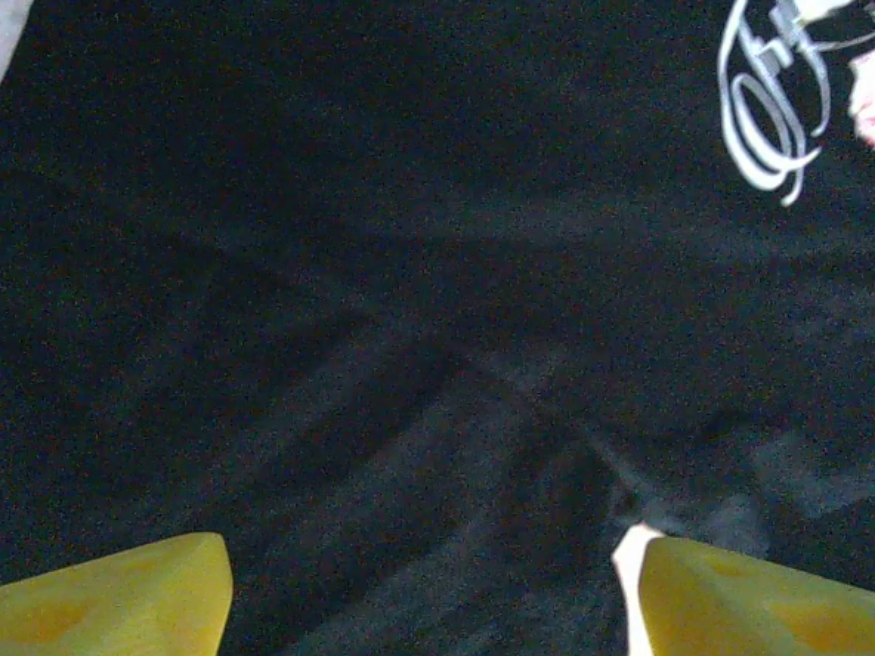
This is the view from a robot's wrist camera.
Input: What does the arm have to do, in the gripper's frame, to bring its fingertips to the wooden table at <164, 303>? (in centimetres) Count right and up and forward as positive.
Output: Not visible.
Input: Sideways distance, fingertips to the dark cloth at <396, 296>? (in centimetres) Use signs: + is right.
Output: -1.2
